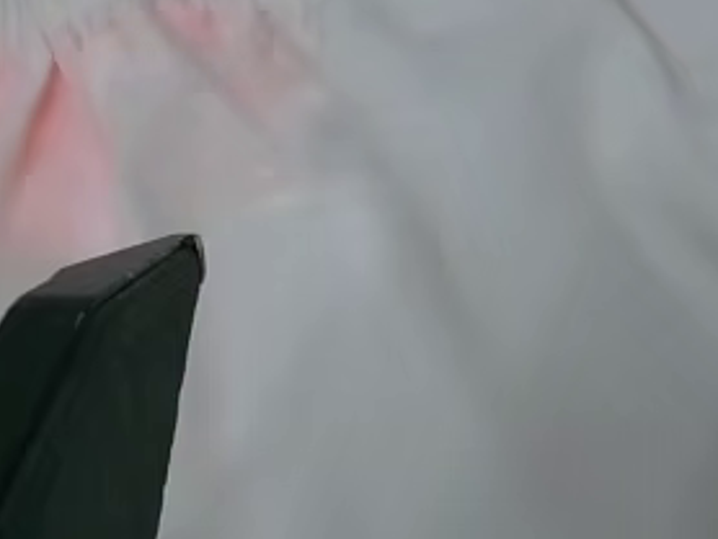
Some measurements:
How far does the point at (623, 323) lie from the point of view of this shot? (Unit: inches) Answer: 7.0
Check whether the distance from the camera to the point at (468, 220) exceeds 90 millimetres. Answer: Yes
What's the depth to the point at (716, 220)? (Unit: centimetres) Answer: 18.6
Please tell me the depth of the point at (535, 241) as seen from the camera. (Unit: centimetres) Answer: 19.0
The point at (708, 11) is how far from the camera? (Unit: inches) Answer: 8.2
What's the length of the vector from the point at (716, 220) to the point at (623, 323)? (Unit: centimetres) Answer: 2.8
